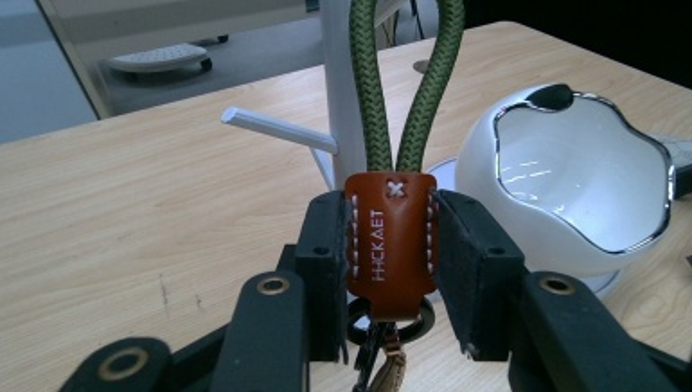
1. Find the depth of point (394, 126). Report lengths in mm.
Approximately 436 mm
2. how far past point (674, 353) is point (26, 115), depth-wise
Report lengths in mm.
Approximately 1013 mm
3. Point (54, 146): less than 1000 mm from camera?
Yep
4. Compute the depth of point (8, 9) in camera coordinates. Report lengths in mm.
Approximately 1114 mm
